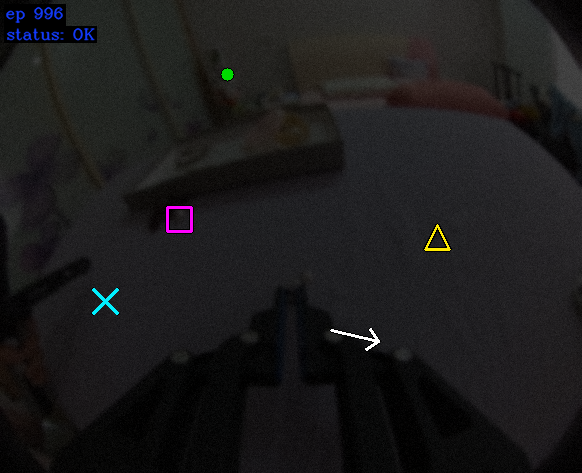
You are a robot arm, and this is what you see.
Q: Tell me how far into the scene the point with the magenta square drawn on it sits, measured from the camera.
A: About 0.237 metres
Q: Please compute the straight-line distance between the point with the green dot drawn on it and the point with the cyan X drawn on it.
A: About 2.177 metres
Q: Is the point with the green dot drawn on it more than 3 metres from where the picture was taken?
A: No
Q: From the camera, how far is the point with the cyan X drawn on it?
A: About 0.175 metres
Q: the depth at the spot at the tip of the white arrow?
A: About 0.110 metres
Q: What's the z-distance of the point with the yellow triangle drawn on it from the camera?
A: About 0.149 metres
